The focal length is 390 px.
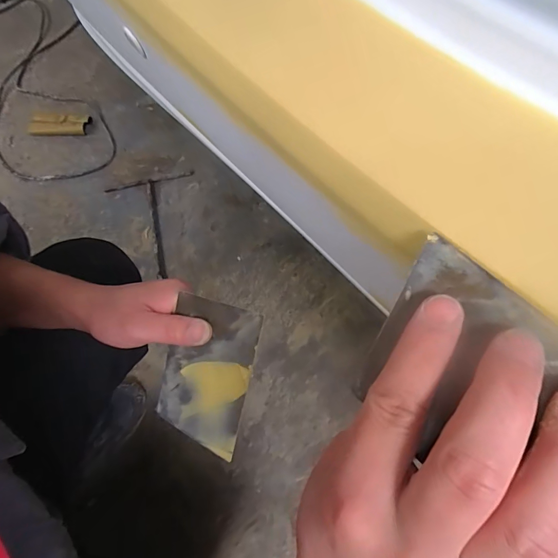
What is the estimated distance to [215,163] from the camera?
893 millimetres

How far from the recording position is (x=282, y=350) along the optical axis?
2.462 ft

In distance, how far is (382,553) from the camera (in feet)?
0.449

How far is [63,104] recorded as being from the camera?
104.2 centimetres

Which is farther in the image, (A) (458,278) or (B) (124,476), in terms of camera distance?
(B) (124,476)

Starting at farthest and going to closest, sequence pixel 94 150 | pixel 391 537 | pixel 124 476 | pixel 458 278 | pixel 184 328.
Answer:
pixel 94 150 → pixel 124 476 → pixel 184 328 → pixel 458 278 → pixel 391 537

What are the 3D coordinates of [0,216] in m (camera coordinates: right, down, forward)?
(-0.272, -0.061, 0.382)

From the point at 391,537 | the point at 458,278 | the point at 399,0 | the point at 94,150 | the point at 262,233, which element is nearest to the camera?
the point at 391,537

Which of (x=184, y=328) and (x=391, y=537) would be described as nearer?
(x=391, y=537)

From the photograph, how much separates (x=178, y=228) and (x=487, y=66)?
762 mm

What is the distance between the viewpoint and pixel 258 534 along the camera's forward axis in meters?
0.631

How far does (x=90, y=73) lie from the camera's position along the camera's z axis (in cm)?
107.0

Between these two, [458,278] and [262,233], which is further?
[262,233]

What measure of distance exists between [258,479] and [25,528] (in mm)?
424

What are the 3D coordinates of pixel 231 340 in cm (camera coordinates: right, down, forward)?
(-3.8, 5.0, 31.6)

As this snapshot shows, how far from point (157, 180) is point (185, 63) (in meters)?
0.727

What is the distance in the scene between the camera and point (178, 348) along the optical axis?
1.081ft

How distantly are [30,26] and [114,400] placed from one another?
124.7 centimetres

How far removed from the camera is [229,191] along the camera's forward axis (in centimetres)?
87.6

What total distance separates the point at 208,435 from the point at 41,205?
83.4 centimetres

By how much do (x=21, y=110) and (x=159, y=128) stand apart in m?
0.376

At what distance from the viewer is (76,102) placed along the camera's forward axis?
1.035m

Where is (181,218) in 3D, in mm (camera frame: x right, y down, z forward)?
(-220, -138, 885)
